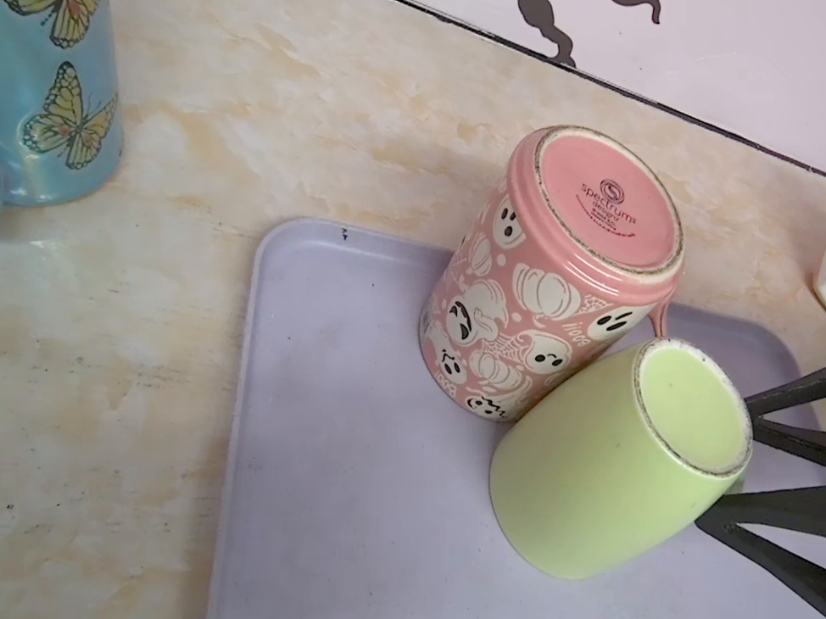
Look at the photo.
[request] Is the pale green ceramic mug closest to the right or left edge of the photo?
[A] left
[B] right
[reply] B
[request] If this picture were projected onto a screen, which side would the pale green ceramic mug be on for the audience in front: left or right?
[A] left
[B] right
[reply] B
